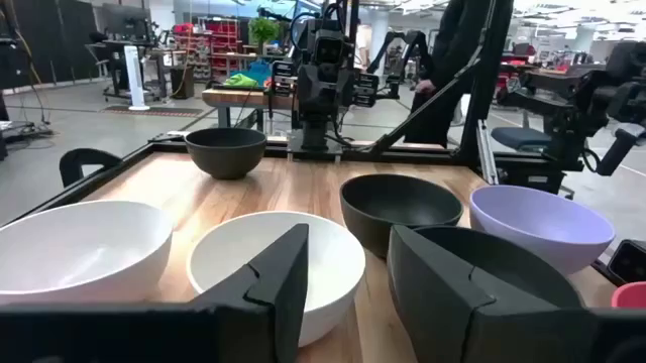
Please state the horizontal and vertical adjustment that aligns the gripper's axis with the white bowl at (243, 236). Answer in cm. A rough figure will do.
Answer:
To line the gripper up with the white bowl at (243, 236) in its own frame, it should move 9 centimeters left and 11 centimeters down.
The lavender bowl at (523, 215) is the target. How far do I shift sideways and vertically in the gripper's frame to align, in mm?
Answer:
The in-plane displacement from the gripper axis to the lavender bowl at (523, 215) amounts to 264 millimeters right and 139 millimeters down.
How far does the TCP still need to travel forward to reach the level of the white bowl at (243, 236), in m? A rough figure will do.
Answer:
Estimated 0.20 meters.
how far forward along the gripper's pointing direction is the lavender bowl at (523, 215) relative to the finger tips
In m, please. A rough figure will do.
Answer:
0.31 meters.
